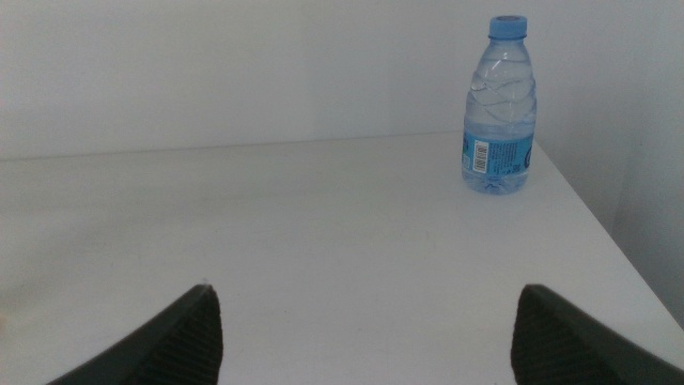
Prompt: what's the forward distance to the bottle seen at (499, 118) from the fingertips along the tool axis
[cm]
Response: 33.7 cm

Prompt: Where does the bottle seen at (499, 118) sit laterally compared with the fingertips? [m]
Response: 0.135 m to the right

